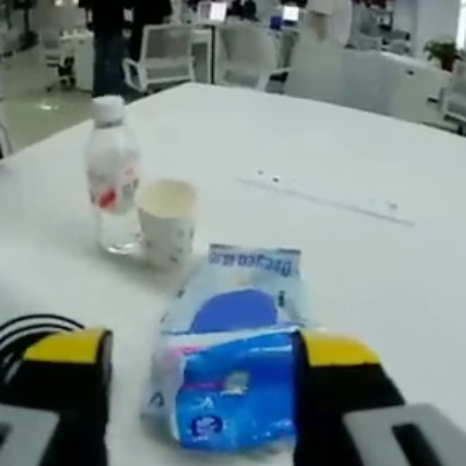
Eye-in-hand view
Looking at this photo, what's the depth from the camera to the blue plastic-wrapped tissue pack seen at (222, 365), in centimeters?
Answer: 21 centimeters
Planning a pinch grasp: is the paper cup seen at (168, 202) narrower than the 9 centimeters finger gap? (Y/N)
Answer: Y
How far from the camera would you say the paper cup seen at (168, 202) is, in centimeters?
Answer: 35 centimeters
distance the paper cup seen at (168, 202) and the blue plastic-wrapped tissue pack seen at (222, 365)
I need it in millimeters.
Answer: 180 millimeters
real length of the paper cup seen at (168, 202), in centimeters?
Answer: 10 centimeters
